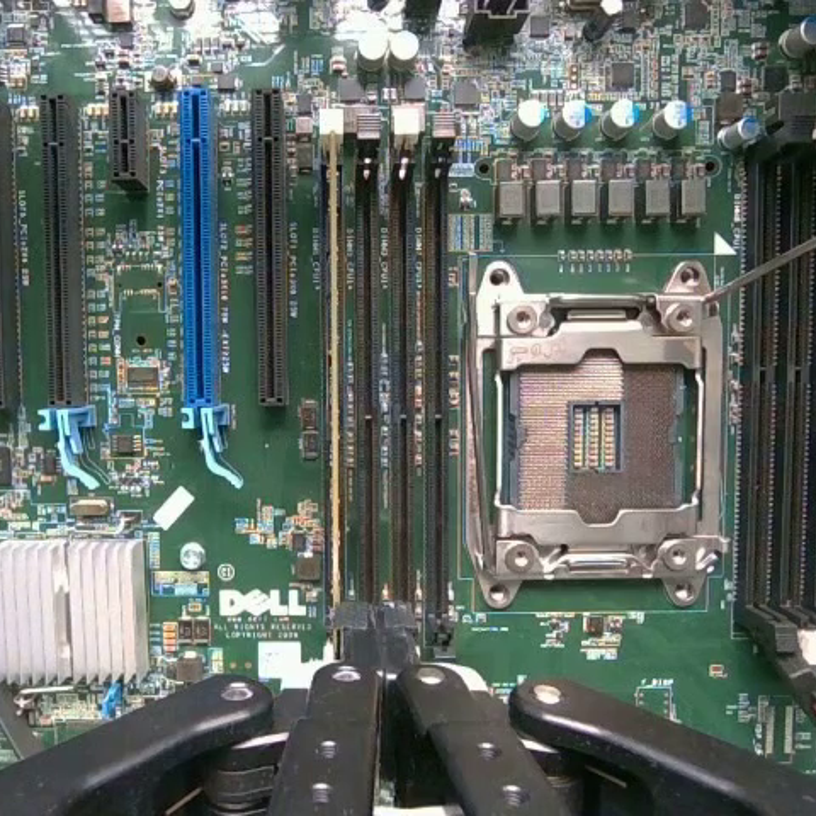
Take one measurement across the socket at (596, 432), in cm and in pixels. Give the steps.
Physical span: about 8.4 cm
Endpoints: (595, 295), (598, 579)
Span in the image = sqrt((598 - 595)^2 + (579 - 295)^2) = 284 px
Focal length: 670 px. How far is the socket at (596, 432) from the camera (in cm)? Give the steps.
Depth = focal length * physical span / span in the image = 670 * 8.4 / 284 = 19.8 cm
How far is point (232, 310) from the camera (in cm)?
20.0
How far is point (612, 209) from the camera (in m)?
0.19
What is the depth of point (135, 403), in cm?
20.2
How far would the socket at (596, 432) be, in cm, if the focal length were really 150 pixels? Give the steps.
Depth = focal length * physical span / span in the image = 150 * 8.4 / 284 = 4.4 cm
